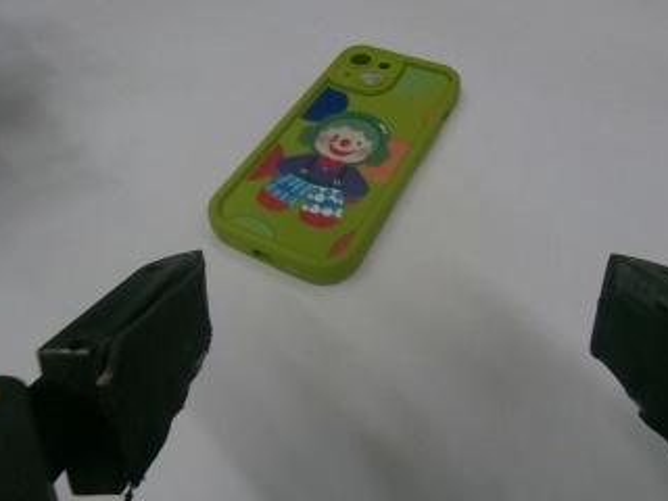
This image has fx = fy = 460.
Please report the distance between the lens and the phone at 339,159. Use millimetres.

221 mm.

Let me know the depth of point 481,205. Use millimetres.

210 mm.

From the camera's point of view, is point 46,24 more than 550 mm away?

No.

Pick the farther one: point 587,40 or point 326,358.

Point 587,40.

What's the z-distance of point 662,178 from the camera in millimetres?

208 mm.

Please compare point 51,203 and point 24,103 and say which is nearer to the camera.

Point 51,203.

